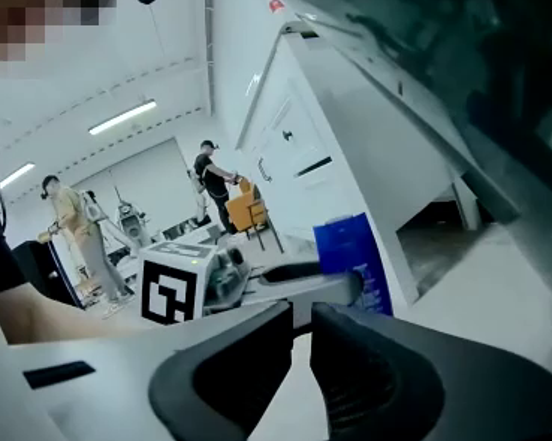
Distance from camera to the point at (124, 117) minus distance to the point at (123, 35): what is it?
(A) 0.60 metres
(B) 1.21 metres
B
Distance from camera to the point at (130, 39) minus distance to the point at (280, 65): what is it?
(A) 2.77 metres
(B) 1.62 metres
B
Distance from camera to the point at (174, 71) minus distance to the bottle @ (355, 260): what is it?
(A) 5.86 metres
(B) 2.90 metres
B
